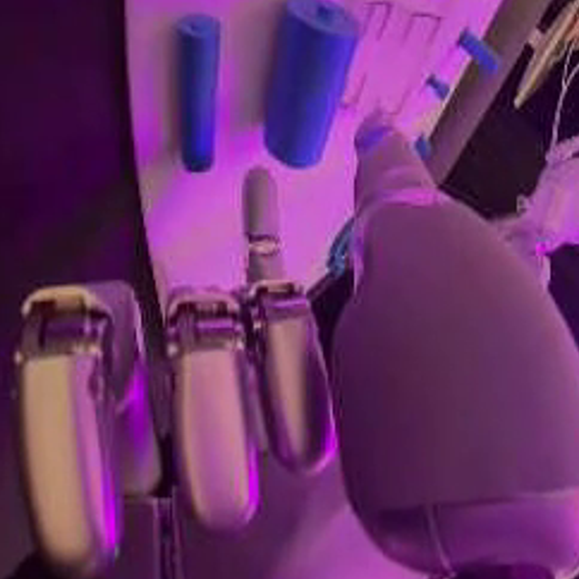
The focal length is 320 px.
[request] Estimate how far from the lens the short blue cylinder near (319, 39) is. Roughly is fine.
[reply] Approximately 11 cm
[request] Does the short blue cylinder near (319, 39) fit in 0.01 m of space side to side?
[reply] No
